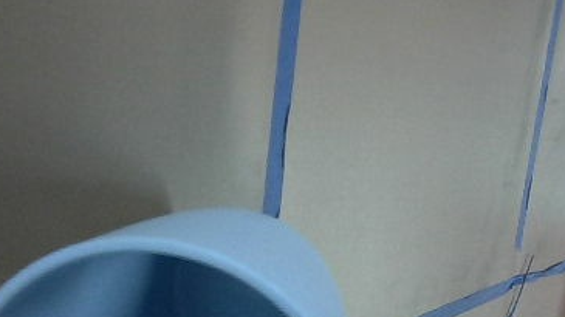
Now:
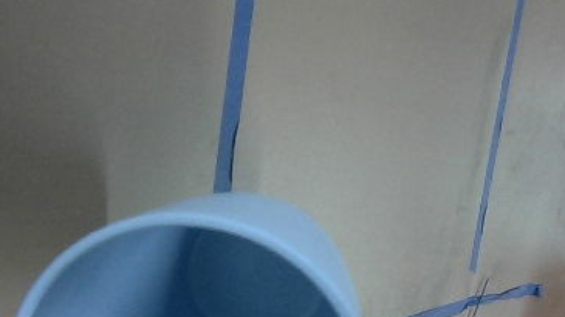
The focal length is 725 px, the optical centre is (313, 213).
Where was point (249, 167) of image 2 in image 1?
[301, 153]
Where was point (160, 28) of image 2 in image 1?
[208, 5]
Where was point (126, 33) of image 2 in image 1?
[172, 11]
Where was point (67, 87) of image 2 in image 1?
[112, 75]
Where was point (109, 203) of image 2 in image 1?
[159, 201]
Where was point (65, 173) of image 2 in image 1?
[113, 171]
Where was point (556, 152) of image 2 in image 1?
out of view
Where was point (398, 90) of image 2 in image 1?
[448, 62]
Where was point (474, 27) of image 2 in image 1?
out of view
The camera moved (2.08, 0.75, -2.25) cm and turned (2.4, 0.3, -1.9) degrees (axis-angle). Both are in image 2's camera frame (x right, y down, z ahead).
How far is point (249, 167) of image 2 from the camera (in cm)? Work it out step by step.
In image 1: (301, 153)
Lens distortion: small
Without the rotation = (301, 153) rotated by (-2.4, -0.3, 1.9) degrees = (299, 183)
Parallax in x = 299 − 249 = 50 px
Pixels from centre = 299 − 313 = -14 px
Depth = (focal length × move right − pixels from centre × move ahead) ÷ parallax = (725 × 2.08 − (-14) × (-2.25)) ÷ 50 = (1508 − 31.5) ÷ 50 = 1476.5 ÷ 50 = 29.5 cm
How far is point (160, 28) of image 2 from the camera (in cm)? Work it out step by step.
In image 1: (208, 5)
Lens distortion: small
Without the rotation = (208, 5) rotated by (-2.4, -0.3, 1.9) degrees = (212, 34)
Parallax in x = 212 − 160 = 52 px
Pixels from centre = 212 − 313 = -101 px
Depth = (focal length × move right − pixels from centre × move ahead) ÷ parallax = (725 × 2.08 − (-101) × (-2.25)) ÷ 52 = (1508 − 227.25) ÷ 52 = 1280.75 ÷ 52 = 24.6 cm
